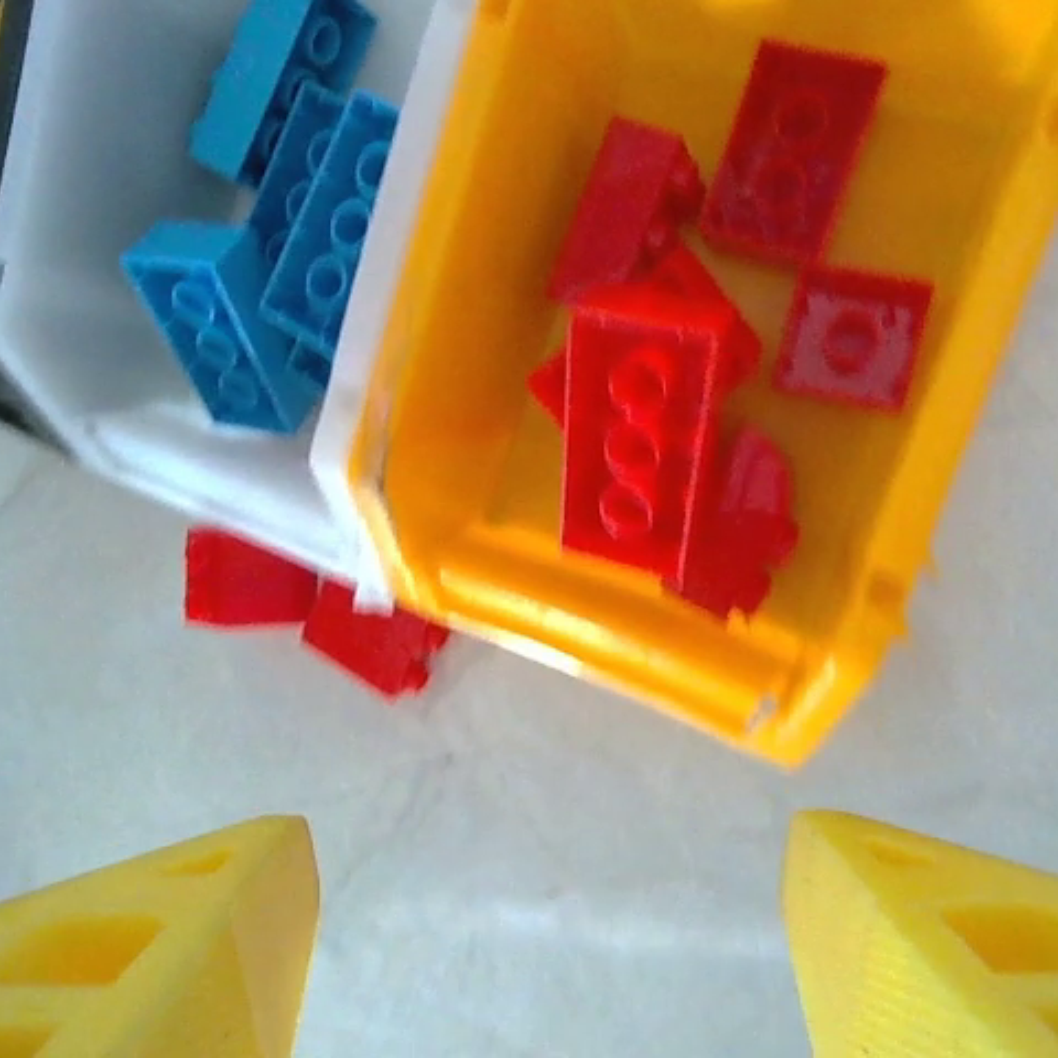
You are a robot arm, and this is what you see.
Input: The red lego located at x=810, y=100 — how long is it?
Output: roughly 50 mm
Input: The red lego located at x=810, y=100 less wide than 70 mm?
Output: yes
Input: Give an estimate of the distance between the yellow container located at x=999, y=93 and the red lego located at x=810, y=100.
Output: roughly 43 mm
